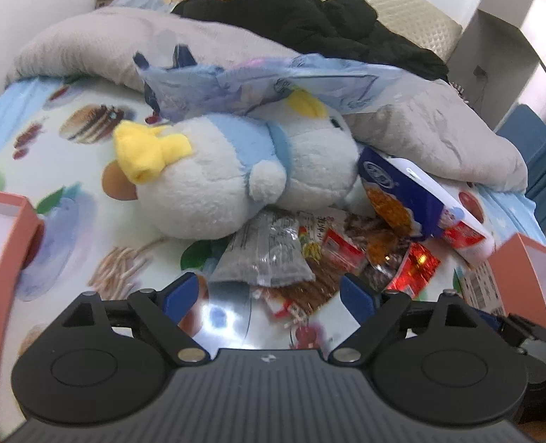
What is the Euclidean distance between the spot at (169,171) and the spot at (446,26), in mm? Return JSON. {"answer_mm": 2094}
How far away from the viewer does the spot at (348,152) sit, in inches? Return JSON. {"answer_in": 9.0}
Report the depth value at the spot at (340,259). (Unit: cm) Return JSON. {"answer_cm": 22.6}
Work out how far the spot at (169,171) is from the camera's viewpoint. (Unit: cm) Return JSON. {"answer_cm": 15.9}
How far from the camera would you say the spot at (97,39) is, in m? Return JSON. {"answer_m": 0.269}
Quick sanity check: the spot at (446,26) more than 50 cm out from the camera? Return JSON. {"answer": true}
